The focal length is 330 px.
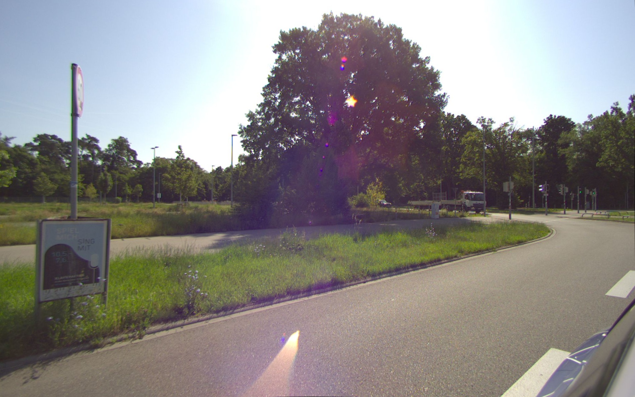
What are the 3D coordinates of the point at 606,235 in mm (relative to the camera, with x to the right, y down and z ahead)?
(12902, 1700, 14428)

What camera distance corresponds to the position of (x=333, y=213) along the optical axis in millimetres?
18743

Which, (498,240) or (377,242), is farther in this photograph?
(498,240)

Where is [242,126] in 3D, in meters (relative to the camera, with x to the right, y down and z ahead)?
(-7.33, -6.81, 34.12)

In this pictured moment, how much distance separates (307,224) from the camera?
54.7ft

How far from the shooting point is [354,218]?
18.9 meters

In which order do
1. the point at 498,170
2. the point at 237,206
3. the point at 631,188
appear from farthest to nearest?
the point at 631,188, the point at 498,170, the point at 237,206

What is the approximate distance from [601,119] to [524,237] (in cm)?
7388

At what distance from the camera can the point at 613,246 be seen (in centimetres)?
1059

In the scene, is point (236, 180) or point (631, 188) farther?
point (631, 188)

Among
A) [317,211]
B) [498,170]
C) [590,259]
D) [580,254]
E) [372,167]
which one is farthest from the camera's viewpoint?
[498,170]

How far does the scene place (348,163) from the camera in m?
22.8

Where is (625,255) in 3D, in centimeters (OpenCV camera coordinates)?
(852, 159, 895)

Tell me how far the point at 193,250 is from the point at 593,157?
3239 inches

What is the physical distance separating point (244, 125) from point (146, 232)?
23986mm

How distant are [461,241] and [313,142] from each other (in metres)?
20.2

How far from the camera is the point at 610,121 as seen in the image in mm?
55592

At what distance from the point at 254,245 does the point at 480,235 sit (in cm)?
938

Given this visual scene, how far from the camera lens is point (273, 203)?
18185mm

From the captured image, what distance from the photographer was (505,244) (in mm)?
11254

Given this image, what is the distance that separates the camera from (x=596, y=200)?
54.1m

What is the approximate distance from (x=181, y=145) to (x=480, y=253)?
3043 cm

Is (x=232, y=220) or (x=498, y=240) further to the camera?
(x=232, y=220)
